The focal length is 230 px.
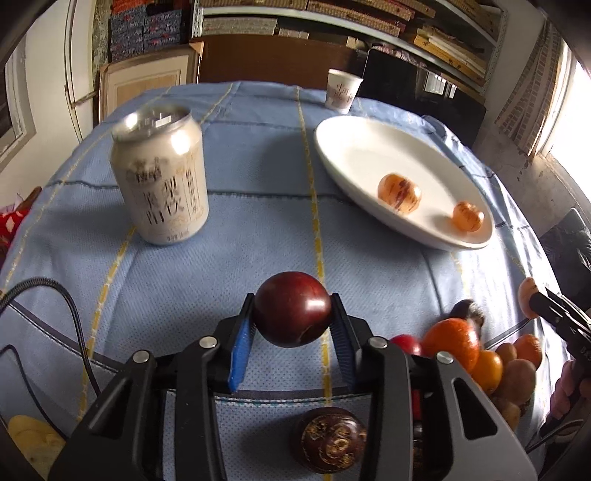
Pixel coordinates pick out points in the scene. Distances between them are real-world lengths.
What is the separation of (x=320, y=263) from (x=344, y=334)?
85mm

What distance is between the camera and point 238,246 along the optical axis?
16.7 centimetres

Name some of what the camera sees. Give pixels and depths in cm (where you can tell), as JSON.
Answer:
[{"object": "dark red plum", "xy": [292, 309], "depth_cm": 9.7}, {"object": "pale drink can", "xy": [160, 182], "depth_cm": 11.2}, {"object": "dark mangosteen", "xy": [331, 440]}]

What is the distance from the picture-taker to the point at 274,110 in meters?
0.357

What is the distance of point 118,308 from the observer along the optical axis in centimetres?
11.8

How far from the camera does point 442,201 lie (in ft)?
0.840

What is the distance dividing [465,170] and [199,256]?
50.1cm

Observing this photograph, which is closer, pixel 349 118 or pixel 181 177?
pixel 181 177

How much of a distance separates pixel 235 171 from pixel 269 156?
1.95 inches

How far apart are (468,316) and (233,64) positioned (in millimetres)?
1316

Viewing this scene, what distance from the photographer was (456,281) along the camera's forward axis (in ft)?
0.595

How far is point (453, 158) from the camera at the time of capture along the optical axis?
0.388 meters

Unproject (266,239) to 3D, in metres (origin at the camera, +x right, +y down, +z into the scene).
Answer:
(-0.020, -0.003, 0.175)

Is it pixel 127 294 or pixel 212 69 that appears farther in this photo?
pixel 212 69

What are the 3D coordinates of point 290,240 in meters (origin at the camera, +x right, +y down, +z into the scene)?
(-0.002, -0.003, 0.178)

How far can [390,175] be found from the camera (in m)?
0.184

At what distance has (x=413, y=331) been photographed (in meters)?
0.144

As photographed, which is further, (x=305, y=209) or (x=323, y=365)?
(x=305, y=209)
